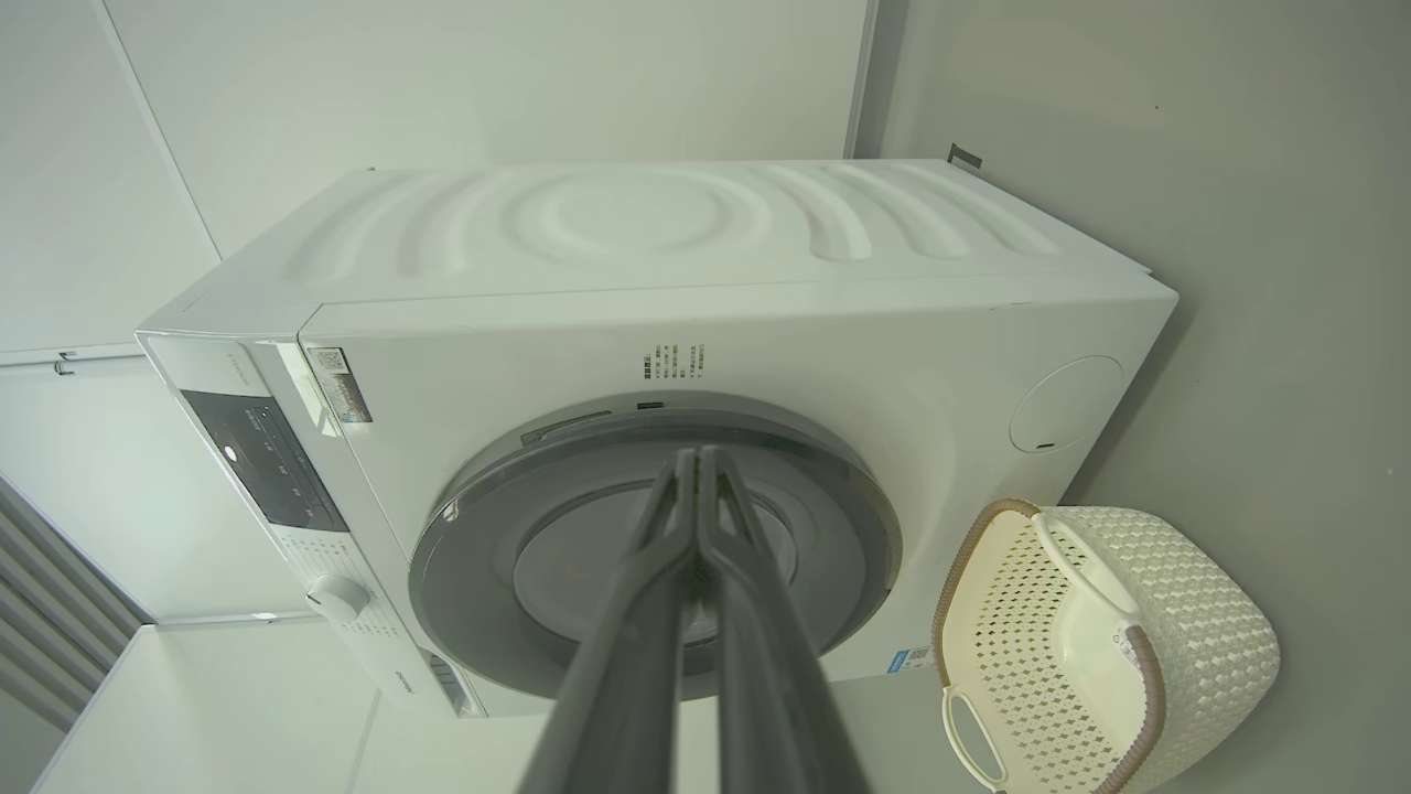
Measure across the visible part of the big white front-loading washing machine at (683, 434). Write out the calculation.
True span ~ 73.7 cm
Opposite edges: (211, 451), (1106, 420)
Apparent span = sqrt((1106 - 211)**2 + (451 - 420)**2) = 896 px
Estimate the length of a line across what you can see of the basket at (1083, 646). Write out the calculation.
True span ~ 30.4 cm
Opposite edges: (935, 646), (1277, 646)
Apparent span = 1277 - 935 = 342 px
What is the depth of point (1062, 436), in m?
0.49
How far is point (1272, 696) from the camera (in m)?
0.38
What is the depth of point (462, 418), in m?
0.41
